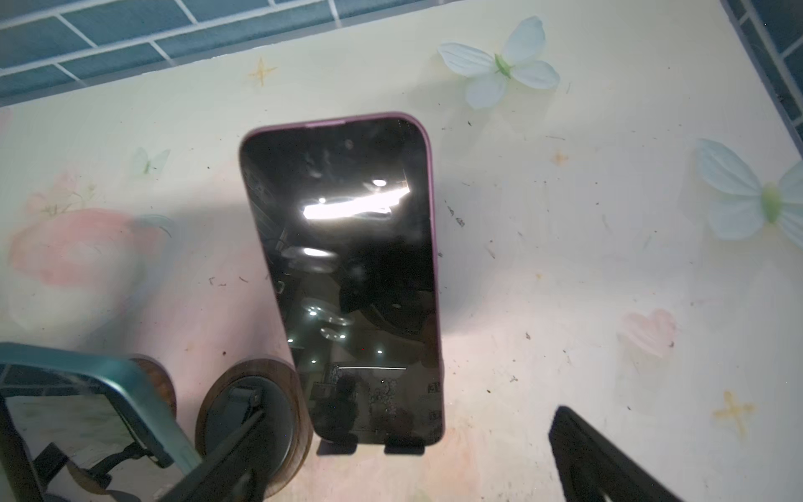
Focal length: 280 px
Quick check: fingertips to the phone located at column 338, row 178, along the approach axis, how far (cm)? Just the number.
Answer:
4.2
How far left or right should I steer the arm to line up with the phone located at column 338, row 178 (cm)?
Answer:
2.3 to the left
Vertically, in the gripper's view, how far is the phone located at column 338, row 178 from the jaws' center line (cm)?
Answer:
6.7 up
